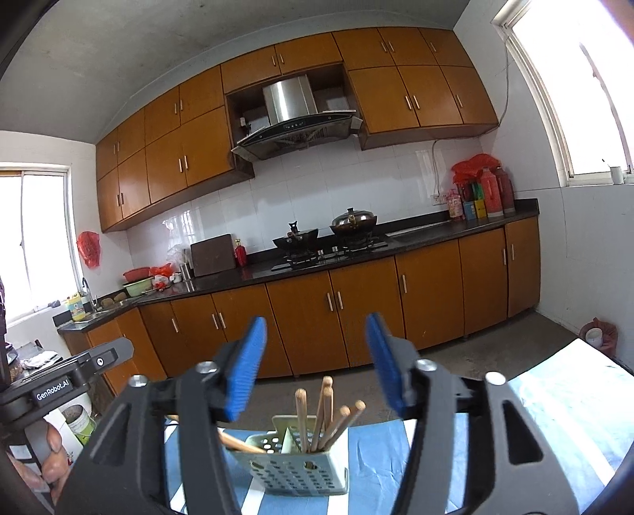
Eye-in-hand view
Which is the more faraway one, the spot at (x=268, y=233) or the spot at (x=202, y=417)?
Between the spot at (x=268, y=233) and the spot at (x=202, y=417), the one lying at greater depth is the spot at (x=268, y=233).
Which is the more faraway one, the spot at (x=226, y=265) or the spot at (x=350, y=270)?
Between the spot at (x=226, y=265) and the spot at (x=350, y=270), the one lying at greater depth is the spot at (x=226, y=265).
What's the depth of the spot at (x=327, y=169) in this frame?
The spot at (x=327, y=169) appears at a camera distance of 1.77 meters.
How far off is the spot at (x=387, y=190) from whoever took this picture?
The depth of the spot at (x=387, y=190) is 1.76 meters.
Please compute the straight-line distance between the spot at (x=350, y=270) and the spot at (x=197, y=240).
The 3D distance between the spot at (x=350, y=270) and the spot at (x=197, y=240) comes to 1.39 meters.
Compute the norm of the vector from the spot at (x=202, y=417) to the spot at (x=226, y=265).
From the spot at (x=202, y=417) to the spot at (x=226, y=265) it is 1.94 meters.
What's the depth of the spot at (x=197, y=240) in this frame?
The range from the camera to the spot at (x=197, y=240) is 1.96 meters.
